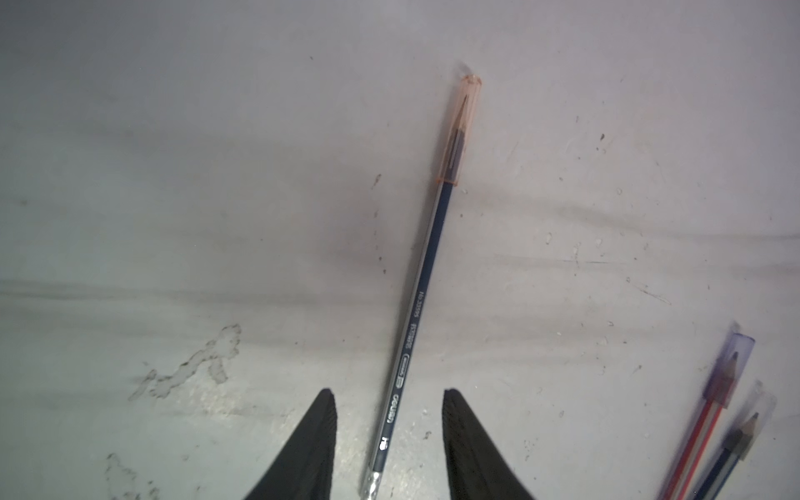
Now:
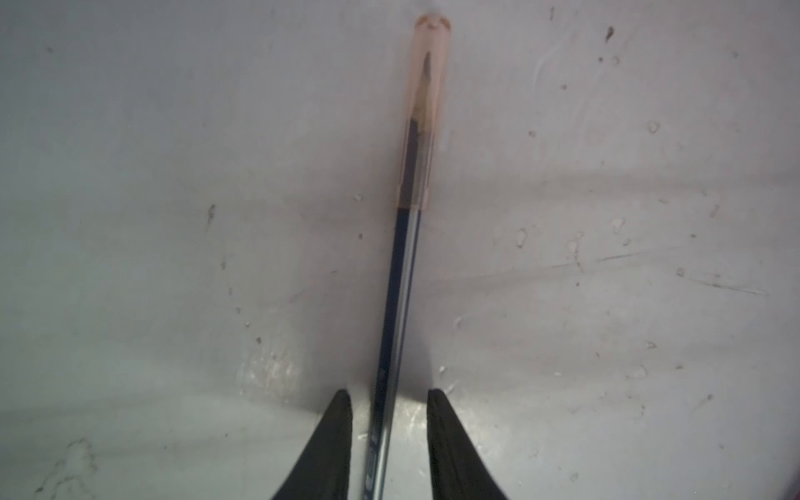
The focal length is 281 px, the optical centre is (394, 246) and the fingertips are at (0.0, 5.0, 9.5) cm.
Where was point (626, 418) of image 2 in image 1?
[594, 373]
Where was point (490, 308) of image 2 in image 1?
[526, 279]
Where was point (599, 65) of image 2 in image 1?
[596, 151]
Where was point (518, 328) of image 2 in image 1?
[540, 297]
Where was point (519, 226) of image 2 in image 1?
[548, 231]
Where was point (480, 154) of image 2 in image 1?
[533, 183]
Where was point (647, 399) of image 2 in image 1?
[607, 361]
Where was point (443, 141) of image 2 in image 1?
[516, 170]
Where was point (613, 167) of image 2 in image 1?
[599, 208]
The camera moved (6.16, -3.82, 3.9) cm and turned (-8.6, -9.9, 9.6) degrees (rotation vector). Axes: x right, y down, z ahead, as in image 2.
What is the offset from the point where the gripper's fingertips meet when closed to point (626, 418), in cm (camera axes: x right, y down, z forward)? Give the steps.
Match in image 1: (594, 373)
Lens distortion: small
Without the rotation = (594, 373) rotated by (8.6, 9.9, -9.6) degrees = (683, 299)
Shift in y = 299 - 418 = -119 px
Pixels from centre = 299 - 246 = 53 px
Depth = (focal length × move down - pixels from centre × move ahead) / shift = (281 × (-3.82) - 53 × 3.9) / (-119) = (-1073.42 - 206.7) / (-119) = -1280.12 / (-119) = 10.8 cm
Right of the camera ≈ 9.0 cm
Down from the camera ≈ 6.2 cm
From the fingertips = (right, down, depth) - fingertips = (9.0, 6.2, 10.8) - (0.0, 5.0, 9.5) = (9.0, 1.2, 1.3) cm
Between the fingers? no
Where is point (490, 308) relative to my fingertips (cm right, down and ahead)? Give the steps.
Match in image 1: (526, 279)
Lens distortion: small
Without the rotation = (526, 279) rotated by (8.6, 9.9, -9.6) degrees = (591, 209)
Shift in x = 591 - 490 = 101 px
Pixels from centre = 591 - 394 = 197 px
Depth = (focal length × move right - pixels from centre × move ahead) / shift = (281 × 6.16 - 197 × 3.9) / 101 = (1730.96 - 768.3) / 101 = 962.66 / 101 = 9.5 cm
Right of the camera = (x - centre x) × depth / focal length = (490 - 394) × 9.5 / 281 = 3.2 cm
Down from the camera = (y - centre y) × depth / focal length = (308 - 246) × 9.5 / 281 = 2.1 cm
From the fingertips = (right, down, depth) - fingertips = (3.2, 2.1, 9.5) - (0.0, 5.0, 9.5) = (3.2, -2.9, 0.0) cm
Between the fingers? no
